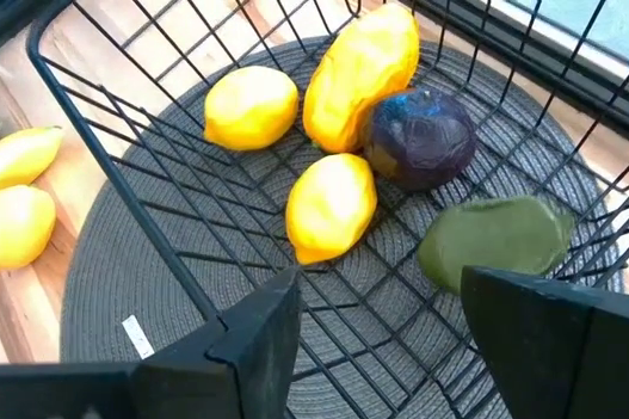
> If the green avocado is moved to line up with the still gripper, must that move be to the right?
no
> The purple fruit at <418, 129> right of jaws?
yes
> Is the yellow lemon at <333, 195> in line with the gripper's direction of pointing to within 10 mm?
no
> Would the gripper be moving toward the basket at <402, 359> if it traveled left?
no
> Judging by the image, which way, down or up, should the basket at <402, 359> go to reach the green avocado?
up
> Looking at the picture, is the purple fruit at <418, 129> down or up from the yellow lemon? Just say which.
up
> Is it true that advancing the gripper 220 mm would make its fingertips overshoot the purple fruit at <418, 129>?
yes
